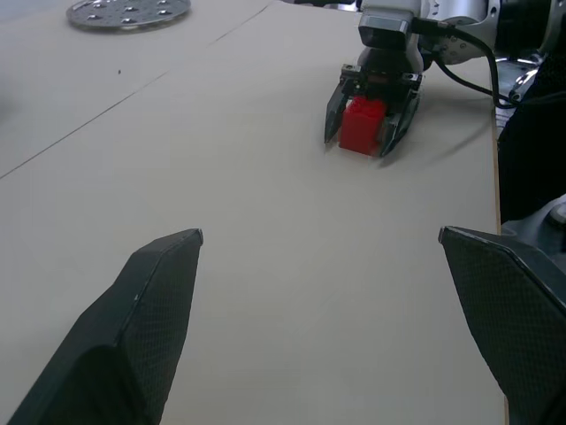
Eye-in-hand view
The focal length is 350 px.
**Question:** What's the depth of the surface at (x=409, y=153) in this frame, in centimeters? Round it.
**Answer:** 33 centimeters.

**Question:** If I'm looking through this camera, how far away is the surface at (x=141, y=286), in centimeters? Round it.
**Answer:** 7 centimeters.

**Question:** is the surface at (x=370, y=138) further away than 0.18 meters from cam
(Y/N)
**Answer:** Y.

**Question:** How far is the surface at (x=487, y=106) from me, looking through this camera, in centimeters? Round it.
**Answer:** 39 centimeters.

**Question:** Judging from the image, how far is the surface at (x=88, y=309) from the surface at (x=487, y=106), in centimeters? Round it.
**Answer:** 44 centimeters.

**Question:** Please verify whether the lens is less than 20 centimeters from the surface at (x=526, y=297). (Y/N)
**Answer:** Y.

